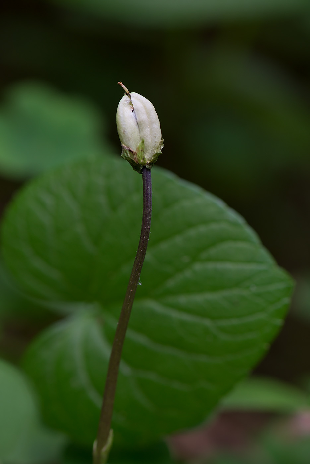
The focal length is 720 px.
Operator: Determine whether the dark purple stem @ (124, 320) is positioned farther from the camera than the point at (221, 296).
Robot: nope
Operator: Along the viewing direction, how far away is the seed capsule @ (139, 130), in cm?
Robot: 10
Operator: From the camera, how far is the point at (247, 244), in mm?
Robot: 133
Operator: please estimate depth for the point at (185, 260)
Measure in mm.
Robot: 138
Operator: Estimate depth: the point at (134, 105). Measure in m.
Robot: 0.10
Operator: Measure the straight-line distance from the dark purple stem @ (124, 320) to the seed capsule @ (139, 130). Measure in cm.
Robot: 3
